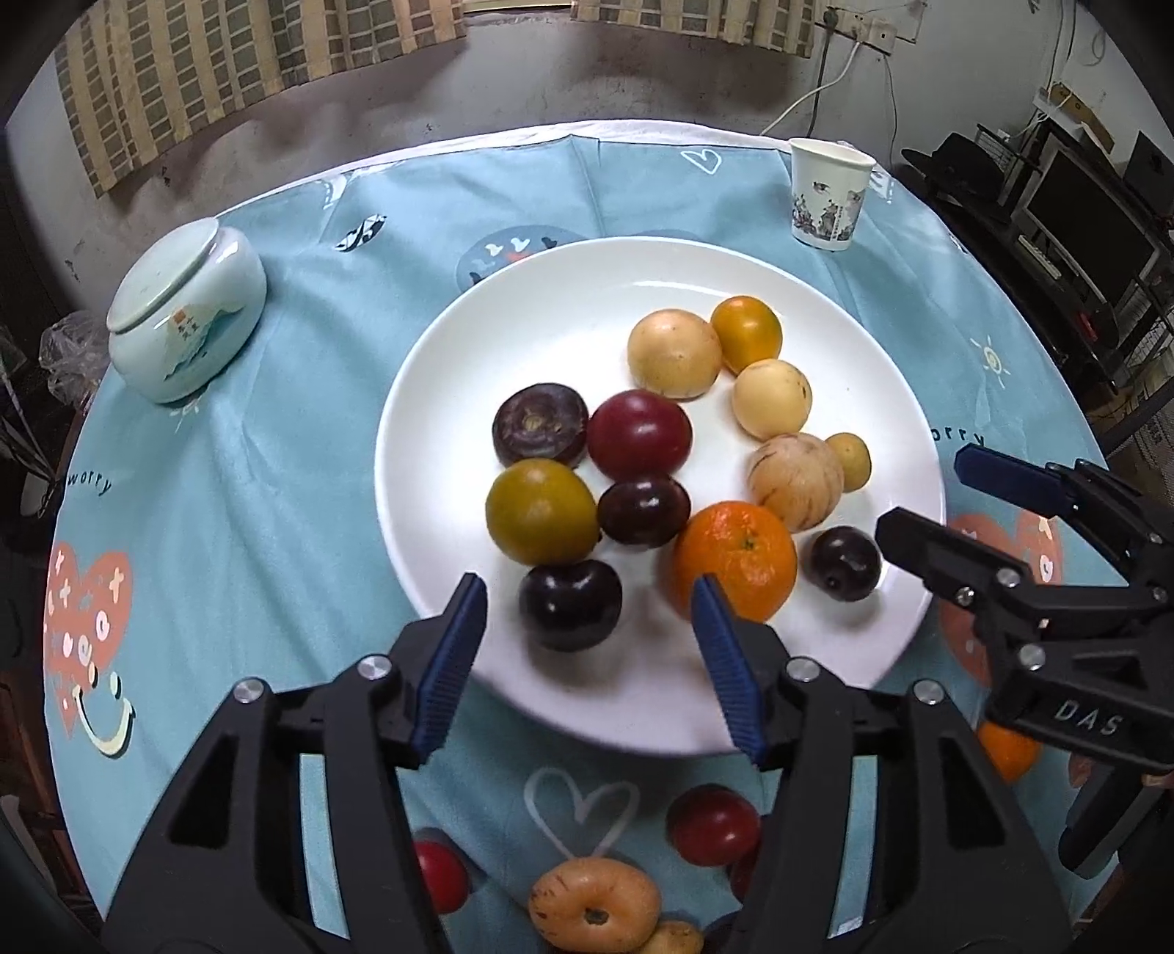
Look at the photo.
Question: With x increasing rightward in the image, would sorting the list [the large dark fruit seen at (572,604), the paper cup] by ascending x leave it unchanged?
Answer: yes

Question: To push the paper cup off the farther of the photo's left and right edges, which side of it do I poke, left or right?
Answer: right

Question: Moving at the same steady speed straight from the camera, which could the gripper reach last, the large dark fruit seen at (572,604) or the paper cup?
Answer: the paper cup

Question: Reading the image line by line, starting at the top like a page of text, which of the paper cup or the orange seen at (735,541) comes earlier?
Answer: the paper cup

